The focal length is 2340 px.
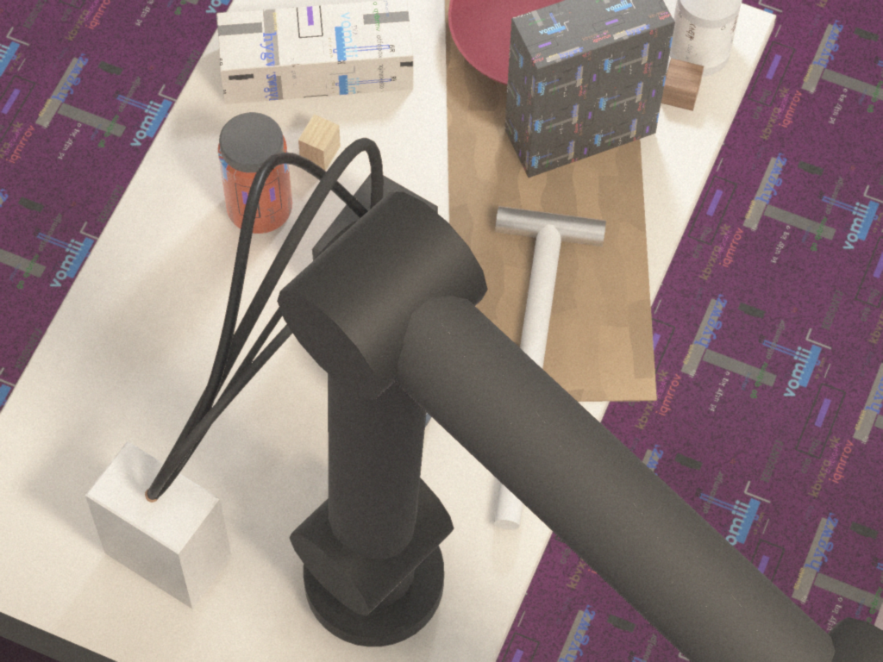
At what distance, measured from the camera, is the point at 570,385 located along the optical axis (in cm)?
231.6

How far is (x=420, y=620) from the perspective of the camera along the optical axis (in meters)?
2.18

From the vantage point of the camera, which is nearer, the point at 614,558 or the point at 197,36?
the point at 614,558

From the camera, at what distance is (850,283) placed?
128.60 inches

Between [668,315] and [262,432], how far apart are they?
3.521 ft

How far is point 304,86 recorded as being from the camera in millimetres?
2444

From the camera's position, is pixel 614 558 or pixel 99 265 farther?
pixel 99 265

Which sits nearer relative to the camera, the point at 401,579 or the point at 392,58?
the point at 401,579

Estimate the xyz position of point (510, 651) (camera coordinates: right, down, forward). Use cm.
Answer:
(9.0, 41.4, 302.5)

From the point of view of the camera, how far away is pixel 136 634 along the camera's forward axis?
2.20 meters

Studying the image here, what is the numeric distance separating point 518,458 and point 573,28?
2.501 feet

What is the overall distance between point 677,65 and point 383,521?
707 mm

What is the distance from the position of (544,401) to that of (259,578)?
0.70m

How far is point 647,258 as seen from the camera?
7.809 feet

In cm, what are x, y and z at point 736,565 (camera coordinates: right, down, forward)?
(19.9, 15.9, 158.1)

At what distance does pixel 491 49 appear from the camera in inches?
97.83

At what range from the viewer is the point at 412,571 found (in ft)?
6.96
